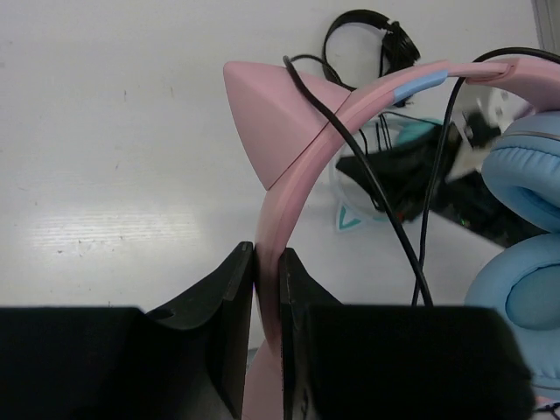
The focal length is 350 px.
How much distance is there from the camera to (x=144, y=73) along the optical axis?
1.613 ft

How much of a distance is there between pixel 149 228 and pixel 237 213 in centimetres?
12.4

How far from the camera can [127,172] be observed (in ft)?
1.547

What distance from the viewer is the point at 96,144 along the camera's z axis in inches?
18.32

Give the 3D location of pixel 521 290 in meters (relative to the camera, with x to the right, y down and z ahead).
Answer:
(0.123, 0.039, 0.173)

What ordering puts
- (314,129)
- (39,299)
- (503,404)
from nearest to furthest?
(503,404) < (314,129) < (39,299)

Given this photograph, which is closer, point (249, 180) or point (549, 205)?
point (549, 205)

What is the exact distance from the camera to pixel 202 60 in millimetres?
515

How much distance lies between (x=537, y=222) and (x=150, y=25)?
538 mm

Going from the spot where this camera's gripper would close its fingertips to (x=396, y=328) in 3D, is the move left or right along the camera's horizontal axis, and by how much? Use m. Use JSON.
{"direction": "right", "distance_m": 0.017}

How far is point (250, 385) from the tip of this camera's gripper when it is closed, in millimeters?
67

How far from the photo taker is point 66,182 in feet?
1.480

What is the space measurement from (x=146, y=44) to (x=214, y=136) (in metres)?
0.165

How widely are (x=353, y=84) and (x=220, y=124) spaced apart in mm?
237

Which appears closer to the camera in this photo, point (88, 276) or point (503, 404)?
point (503, 404)

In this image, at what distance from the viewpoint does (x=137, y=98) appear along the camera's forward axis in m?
0.486

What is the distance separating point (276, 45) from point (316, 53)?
0.069 m

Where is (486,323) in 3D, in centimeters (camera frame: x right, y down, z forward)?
(2.1, 1.1, 3.4)

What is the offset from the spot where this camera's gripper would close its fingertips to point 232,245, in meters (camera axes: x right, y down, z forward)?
(-0.063, 0.030, 0.348)

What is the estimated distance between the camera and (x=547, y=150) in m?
0.148

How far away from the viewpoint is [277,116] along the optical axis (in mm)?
124

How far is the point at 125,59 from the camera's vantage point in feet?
1.597

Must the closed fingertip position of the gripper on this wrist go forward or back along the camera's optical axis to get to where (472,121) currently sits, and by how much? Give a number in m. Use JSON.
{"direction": "forward", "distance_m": 0.119}

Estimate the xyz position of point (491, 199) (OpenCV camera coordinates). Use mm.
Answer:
(193, -13, 311)

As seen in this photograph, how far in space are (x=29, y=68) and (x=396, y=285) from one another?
0.619 metres

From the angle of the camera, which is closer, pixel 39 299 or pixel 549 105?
pixel 549 105

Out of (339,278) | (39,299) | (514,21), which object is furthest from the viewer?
(514,21)
